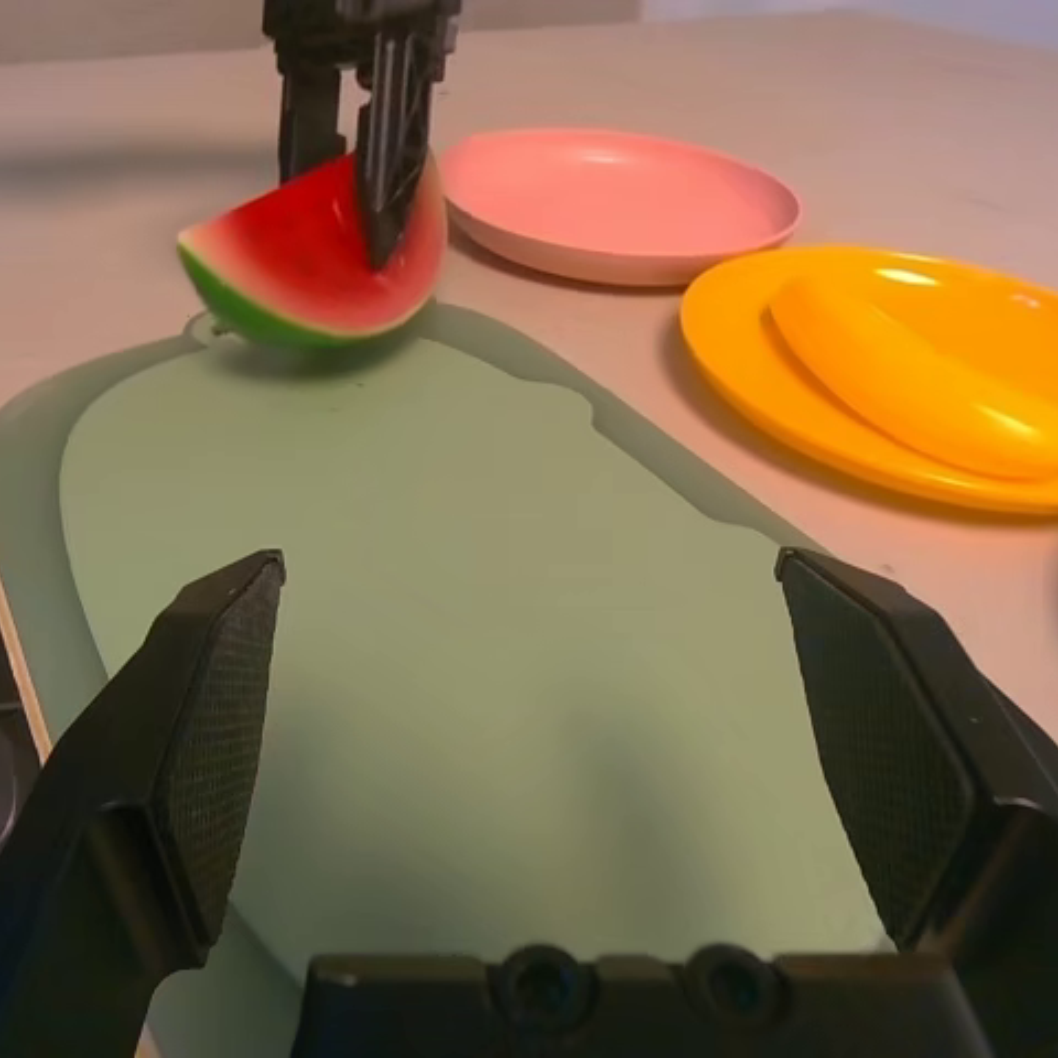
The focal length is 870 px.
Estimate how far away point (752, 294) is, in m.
0.380
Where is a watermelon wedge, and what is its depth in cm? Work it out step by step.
Position in the image: (283, 274)
Opposite edges: (292, 182), (367, 339)
Apparent span = √((367 - 292)² + (339 - 182)²) = 174 px
Physical span ≈ 6.1 cm
Depth = focal length × physical span / apparent span = 870 × 6.1 / 174 = 30.5 cm
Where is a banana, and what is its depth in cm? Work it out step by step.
Position in the image: (940, 406)
Opposite edges: (927, 452), (968, 365)
Apparent span = √((968 - 927)² + (452 - 365)²) = 96 px
Physical span ≈ 3.4 cm
Depth = focal length × physical span / apparent span = 870 × 3.4 / 96 = 30.8 cm
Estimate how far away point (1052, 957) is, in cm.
7.3
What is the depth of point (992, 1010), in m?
0.079
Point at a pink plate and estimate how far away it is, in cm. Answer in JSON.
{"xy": [583, 203], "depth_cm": 46.6}
